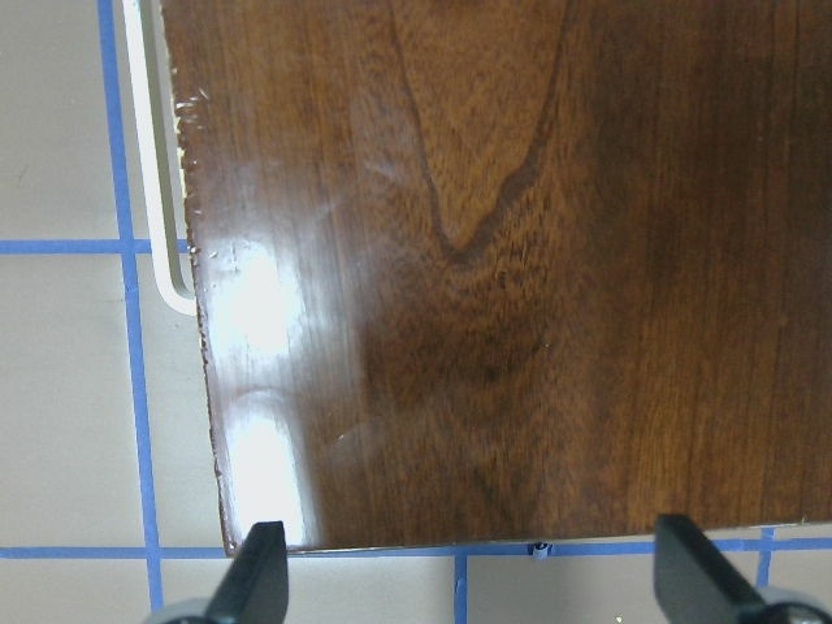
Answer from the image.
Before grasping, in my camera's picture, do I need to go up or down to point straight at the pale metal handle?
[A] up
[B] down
A
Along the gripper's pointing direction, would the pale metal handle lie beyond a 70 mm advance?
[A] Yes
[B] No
A
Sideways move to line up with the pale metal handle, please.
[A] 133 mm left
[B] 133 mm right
A
